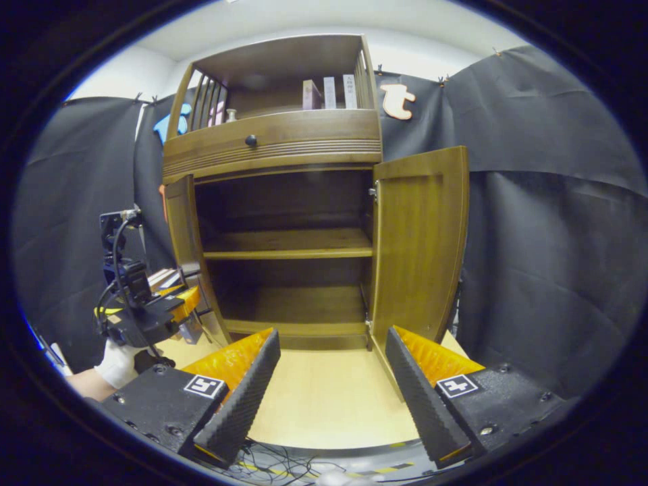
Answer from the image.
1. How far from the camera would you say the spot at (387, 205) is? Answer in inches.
17.5 in
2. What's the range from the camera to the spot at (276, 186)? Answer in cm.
85.5 cm
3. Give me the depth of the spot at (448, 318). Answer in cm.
24.5 cm
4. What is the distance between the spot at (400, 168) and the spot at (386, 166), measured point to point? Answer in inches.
2.7 in
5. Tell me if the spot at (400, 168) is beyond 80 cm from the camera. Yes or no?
no
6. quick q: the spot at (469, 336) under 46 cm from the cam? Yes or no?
no
